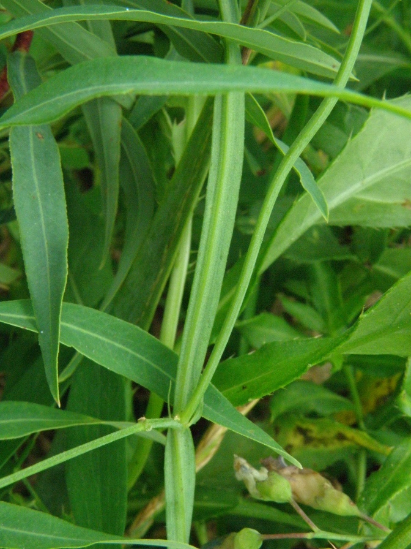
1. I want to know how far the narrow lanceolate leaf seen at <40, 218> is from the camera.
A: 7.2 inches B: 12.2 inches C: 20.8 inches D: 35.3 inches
A: 7.2 inches
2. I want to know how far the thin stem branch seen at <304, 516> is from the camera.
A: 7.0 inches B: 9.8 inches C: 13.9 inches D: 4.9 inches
A: 7.0 inches
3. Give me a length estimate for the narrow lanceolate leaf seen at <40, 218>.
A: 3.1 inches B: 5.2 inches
A: 3.1 inches
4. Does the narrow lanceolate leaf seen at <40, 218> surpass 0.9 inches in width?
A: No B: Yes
A: No
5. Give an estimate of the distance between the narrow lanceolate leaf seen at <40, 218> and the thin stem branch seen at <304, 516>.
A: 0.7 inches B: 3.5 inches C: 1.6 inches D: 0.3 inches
B: 3.5 inches
